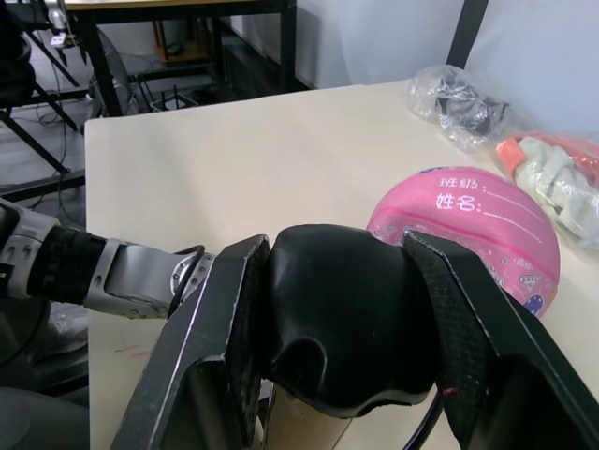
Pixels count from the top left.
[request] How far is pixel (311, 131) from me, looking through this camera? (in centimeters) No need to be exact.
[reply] 70
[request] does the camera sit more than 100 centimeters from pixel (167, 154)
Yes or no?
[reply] No
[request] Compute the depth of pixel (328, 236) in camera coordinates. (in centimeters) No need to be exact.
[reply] 9
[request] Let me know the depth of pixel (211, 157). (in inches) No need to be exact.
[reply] 25
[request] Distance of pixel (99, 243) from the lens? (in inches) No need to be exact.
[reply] 12
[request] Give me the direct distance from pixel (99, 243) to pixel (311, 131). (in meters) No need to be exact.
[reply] 0.48
